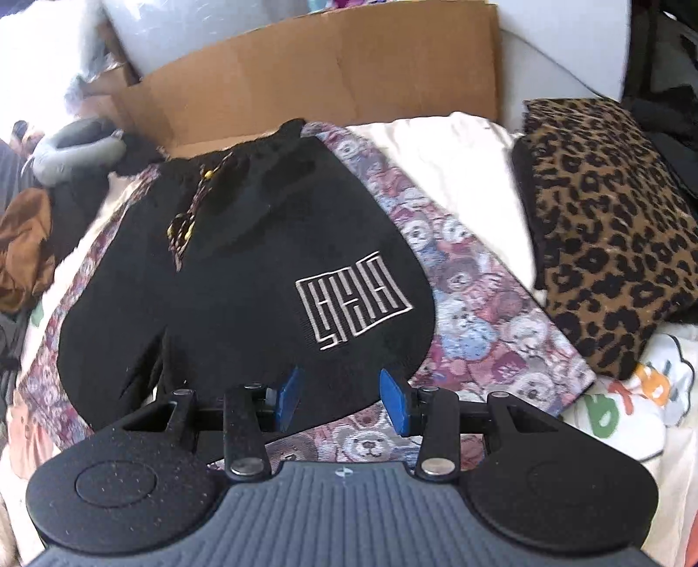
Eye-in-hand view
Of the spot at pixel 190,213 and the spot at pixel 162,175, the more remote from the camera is the spot at pixel 162,175.
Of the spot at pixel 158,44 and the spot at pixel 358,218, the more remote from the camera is the spot at pixel 158,44.
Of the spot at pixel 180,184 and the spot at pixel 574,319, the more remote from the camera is the spot at pixel 180,184.
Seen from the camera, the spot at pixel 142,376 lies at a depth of 10.9 inches.
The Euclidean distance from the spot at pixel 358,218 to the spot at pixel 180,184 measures 12.8 inches.
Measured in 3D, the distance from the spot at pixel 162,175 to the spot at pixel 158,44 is 13.7 inches.
